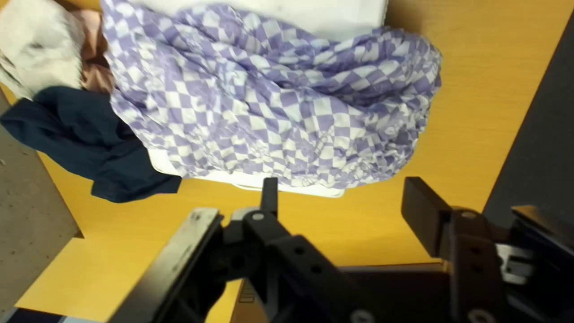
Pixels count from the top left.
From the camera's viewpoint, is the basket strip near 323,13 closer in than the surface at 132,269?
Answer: Yep.
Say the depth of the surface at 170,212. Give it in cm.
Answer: 75.4
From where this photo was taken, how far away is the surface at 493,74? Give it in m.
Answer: 0.462
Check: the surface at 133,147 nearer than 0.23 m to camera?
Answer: Nope.
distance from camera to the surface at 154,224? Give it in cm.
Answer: 79.2
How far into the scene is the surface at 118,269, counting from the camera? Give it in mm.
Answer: 943
